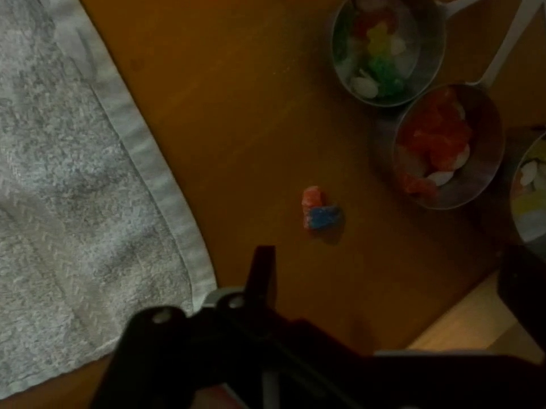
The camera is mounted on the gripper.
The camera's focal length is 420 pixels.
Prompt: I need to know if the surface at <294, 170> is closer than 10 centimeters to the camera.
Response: no

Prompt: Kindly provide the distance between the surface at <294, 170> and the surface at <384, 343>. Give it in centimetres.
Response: ~14.6 centimeters

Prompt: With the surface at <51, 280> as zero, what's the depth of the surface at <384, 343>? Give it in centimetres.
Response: ~5.6 centimeters

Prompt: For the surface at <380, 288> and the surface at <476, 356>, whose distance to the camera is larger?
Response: the surface at <380, 288>

